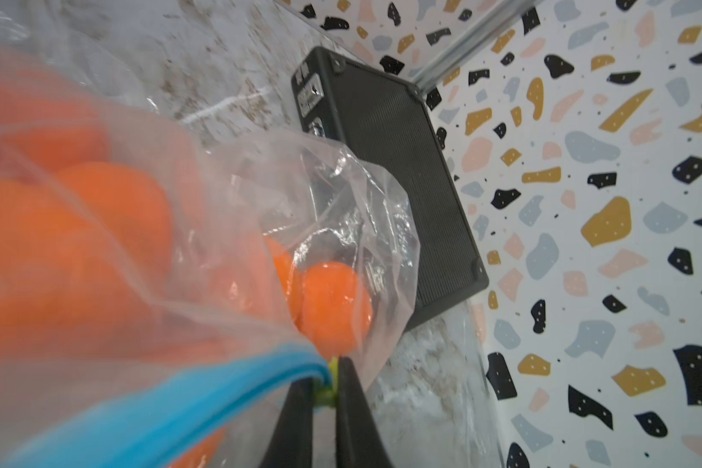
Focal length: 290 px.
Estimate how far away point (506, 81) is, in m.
0.501
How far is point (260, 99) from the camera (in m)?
0.329
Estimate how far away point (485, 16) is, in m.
0.521
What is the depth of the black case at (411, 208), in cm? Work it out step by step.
Real size ≈ 30.3 cm
Edge pixels: (330, 51), (460, 302)
Size in the image = √((460 − 330)² + (302 − 51)²) = 283 px
Depth = focal length × real size / size in the image = 290 × 30.3 / 283 = 31.0 cm
